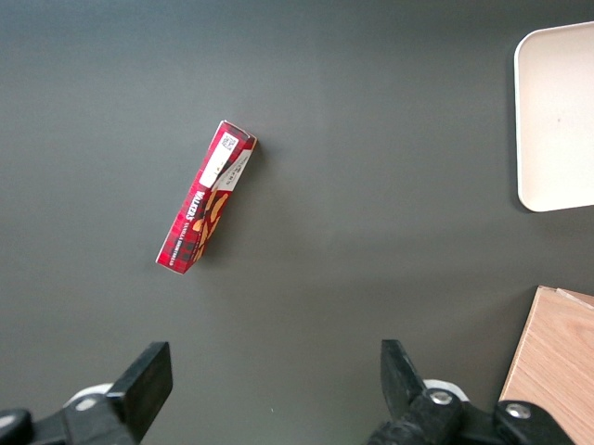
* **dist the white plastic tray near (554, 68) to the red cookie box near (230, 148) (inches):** 19.4
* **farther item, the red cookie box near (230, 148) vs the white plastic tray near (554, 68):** white plastic tray
